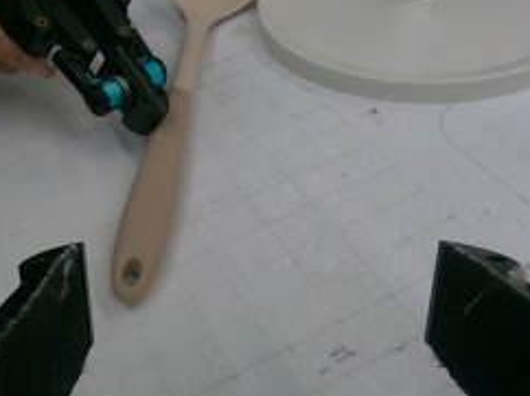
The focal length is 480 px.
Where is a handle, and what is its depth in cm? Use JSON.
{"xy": [143, 228], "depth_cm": 20.9}
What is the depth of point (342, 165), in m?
0.237
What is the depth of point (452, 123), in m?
0.245
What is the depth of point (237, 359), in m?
0.181
